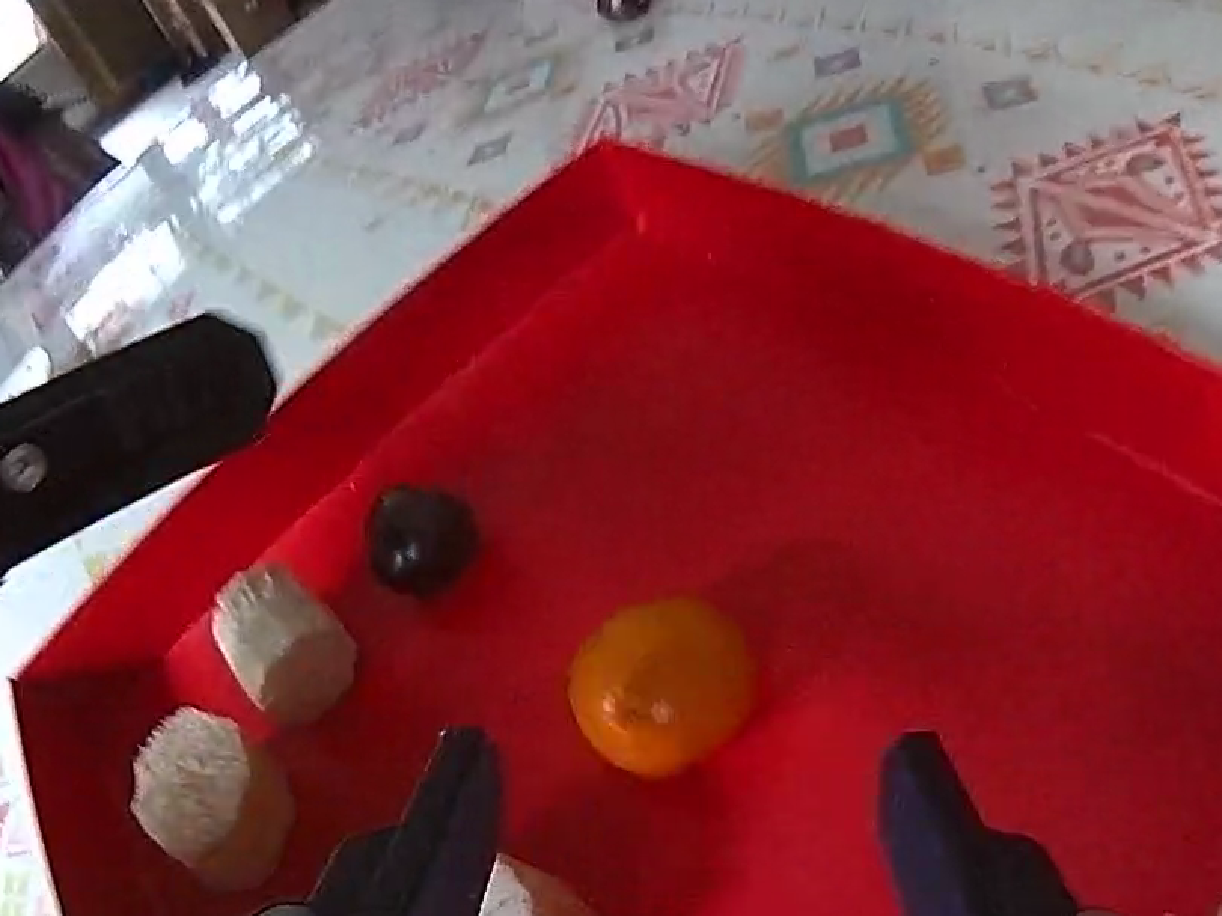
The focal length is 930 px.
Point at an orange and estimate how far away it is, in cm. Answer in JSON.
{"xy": [662, 683], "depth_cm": 15.0}
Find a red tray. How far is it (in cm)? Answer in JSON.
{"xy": [980, 512], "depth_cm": 18.2}
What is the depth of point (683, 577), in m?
0.196
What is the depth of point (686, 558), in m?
0.199
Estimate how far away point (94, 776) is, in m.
0.205
